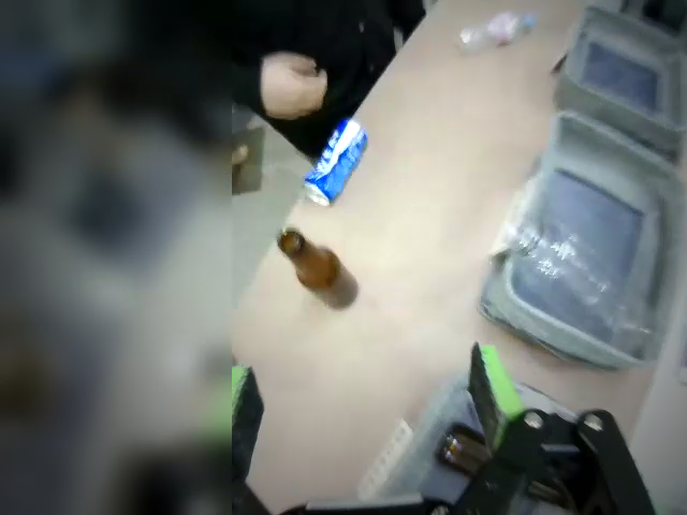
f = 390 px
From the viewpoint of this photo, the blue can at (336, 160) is 56.0 cm away.
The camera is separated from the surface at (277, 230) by 162.7 cm.
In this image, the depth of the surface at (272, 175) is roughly 173.7 cm.
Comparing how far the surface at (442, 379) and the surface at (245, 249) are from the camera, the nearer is the surface at (442, 379).
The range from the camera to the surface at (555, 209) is 49.5 cm.
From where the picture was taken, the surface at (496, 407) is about 10.6 cm away.
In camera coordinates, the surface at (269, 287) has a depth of 56.9 cm.
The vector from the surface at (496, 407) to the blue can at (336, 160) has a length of 49.7 cm.
